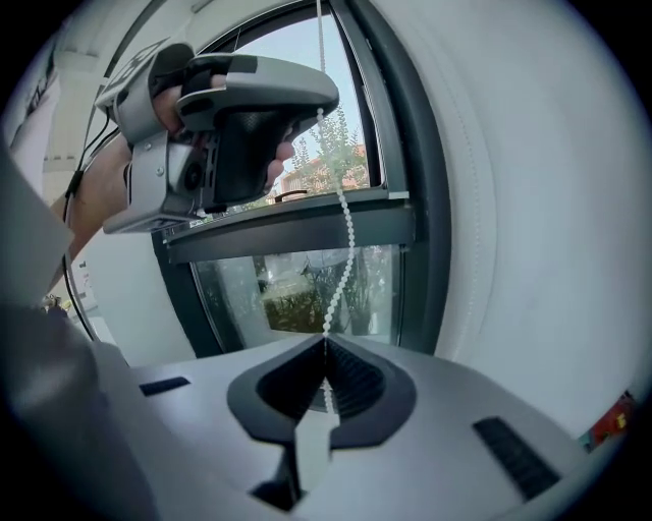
| which farther pixel (453, 216) or pixel (214, 139) | pixel (453, 216) |
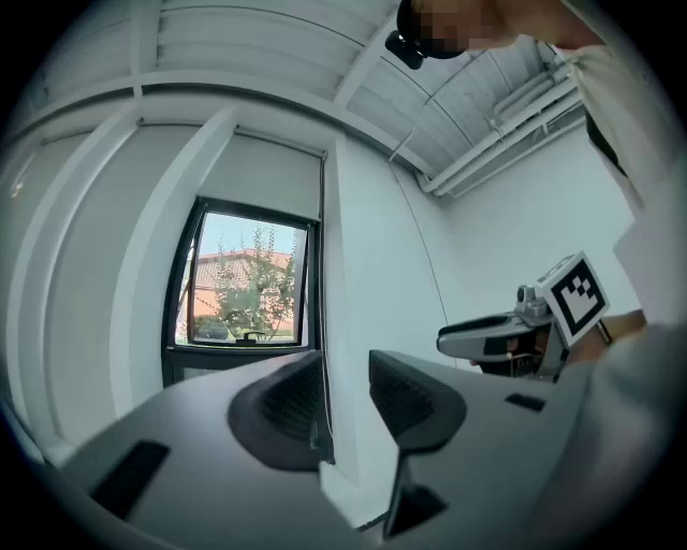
| which farther pixel (357, 367) or pixel (200, 271) | pixel (200, 271) |
